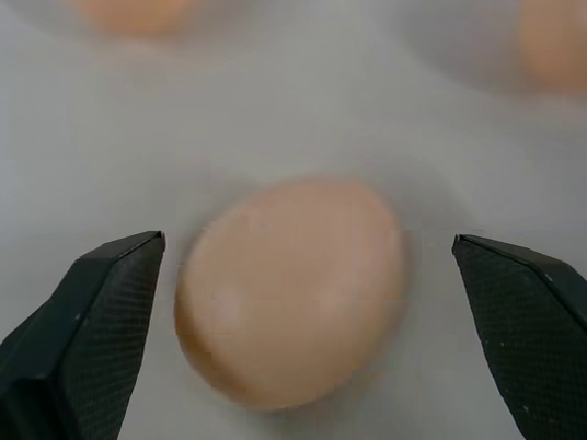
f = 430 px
### depth of pixel (349,205)
Reply in plain English.
Maybe 3.6 inches.

### Guess how far pixel (176,324) is from the lens. Reply in plain English.
It's about 3.5 inches away.

### Along the viewing direction, how far away is pixel (112,359)? Reply in plain English.
Looks like 2.8 inches.

